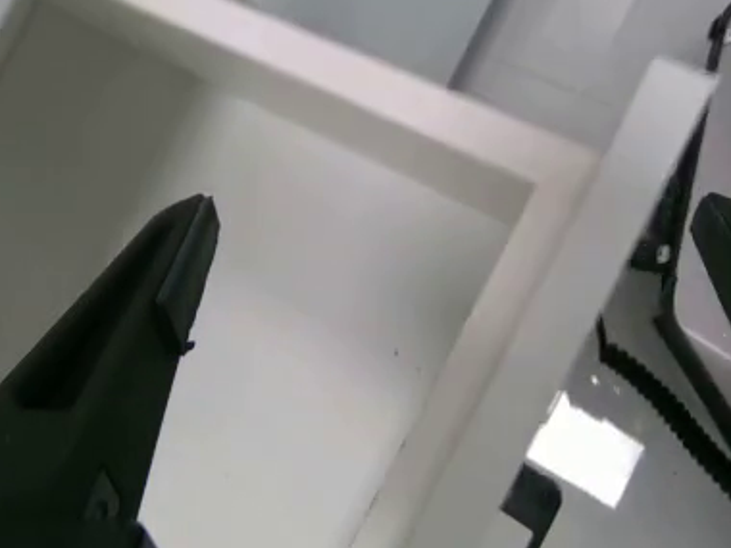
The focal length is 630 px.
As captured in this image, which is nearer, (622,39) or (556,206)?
(556,206)

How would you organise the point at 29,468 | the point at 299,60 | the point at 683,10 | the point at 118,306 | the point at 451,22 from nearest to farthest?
1. the point at 29,468
2. the point at 118,306
3. the point at 299,60
4. the point at 451,22
5. the point at 683,10

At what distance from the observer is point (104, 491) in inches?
3.40

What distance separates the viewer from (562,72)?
723 mm

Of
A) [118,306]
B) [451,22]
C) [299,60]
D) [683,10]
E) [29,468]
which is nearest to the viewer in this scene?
[29,468]

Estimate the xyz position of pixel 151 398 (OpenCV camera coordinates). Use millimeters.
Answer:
(-34, 20, 104)

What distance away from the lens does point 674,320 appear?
0.459 meters

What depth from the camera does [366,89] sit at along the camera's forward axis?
0.220m

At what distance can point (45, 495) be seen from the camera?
2.81 inches

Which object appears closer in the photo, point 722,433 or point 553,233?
point 553,233

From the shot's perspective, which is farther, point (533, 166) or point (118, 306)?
point (533, 166)

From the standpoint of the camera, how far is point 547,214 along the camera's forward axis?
0.197 meters

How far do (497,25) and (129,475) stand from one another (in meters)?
0.701

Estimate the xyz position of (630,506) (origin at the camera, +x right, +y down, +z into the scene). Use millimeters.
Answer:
(281, 248, 656)

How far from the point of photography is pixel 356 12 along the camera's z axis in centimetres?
39.8

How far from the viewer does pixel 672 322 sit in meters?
0.461

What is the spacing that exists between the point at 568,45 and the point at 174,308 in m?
0.725

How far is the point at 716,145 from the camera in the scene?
0.495 metres

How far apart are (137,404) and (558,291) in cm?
12.3

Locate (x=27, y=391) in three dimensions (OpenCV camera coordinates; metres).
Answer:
(-0.044, 0.015, 0.086)

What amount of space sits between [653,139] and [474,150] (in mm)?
58

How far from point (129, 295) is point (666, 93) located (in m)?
0.148

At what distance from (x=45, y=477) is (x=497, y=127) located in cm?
16.7
